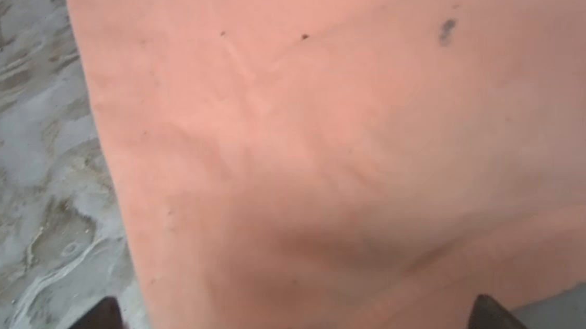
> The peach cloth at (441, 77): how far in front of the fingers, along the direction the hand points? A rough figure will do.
That'd be 8 cm.
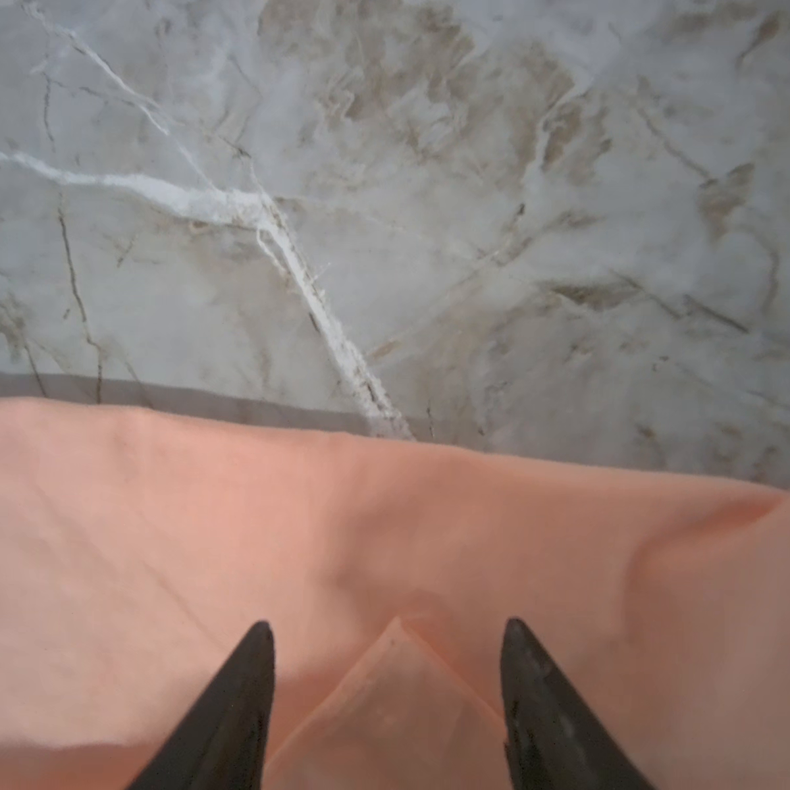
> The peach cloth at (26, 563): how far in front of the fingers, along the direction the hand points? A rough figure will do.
That'd be 4 cm.
